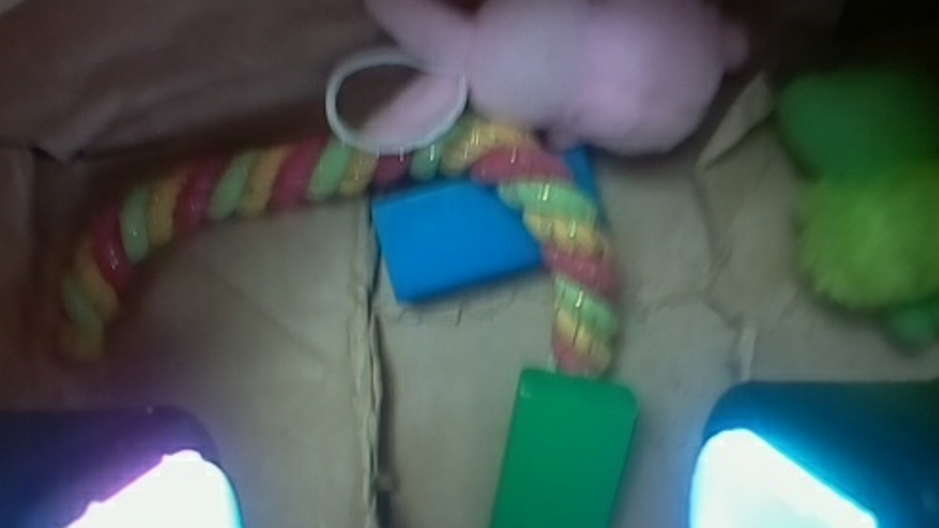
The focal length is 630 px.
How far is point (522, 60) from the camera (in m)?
0.143
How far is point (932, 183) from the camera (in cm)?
13.5
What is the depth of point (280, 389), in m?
0.186
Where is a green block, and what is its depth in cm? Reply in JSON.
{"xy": [562, 483], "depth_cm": 16.3}
